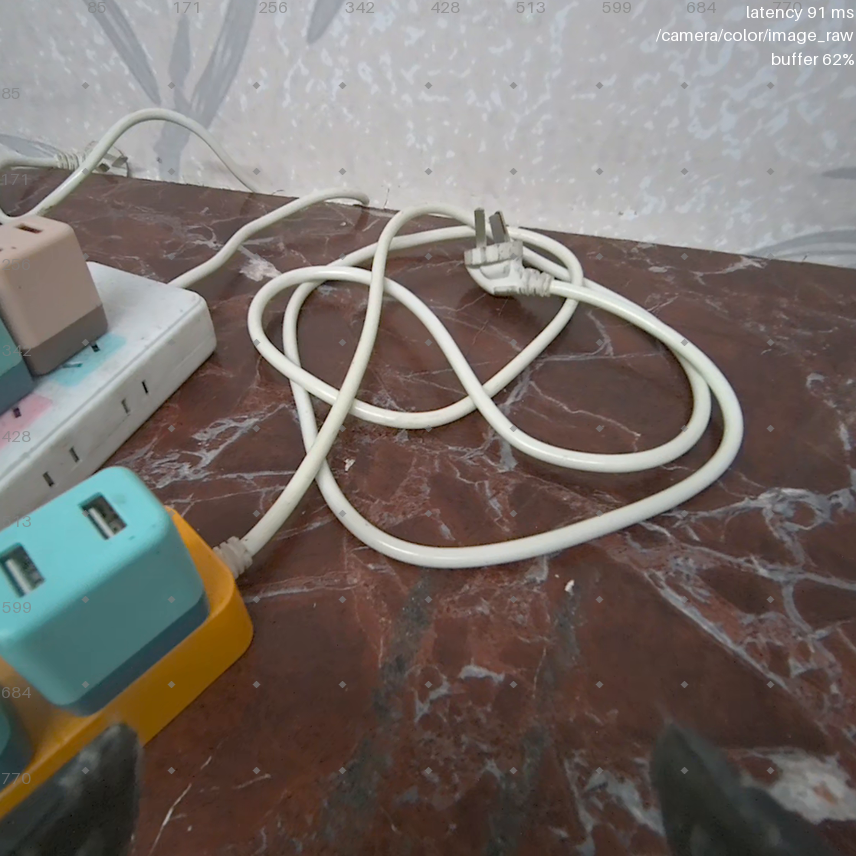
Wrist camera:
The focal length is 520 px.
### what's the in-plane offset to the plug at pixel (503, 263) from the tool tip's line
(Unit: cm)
It needs 7.0 cm to the right and 4.3 cm up.

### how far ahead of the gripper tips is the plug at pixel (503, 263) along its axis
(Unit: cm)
Around 25.5 cm forward.

